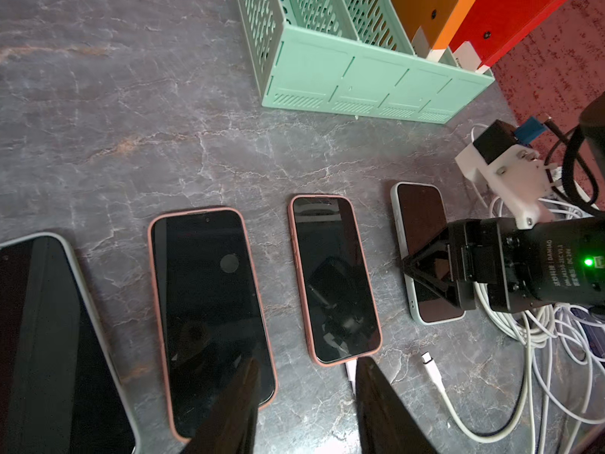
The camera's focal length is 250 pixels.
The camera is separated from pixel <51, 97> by 8.5 inches.
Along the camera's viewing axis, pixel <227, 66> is 11.7 inches out.
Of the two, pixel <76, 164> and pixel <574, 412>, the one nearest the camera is pixel <76, 164>.
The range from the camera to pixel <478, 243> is 8.1 inches.
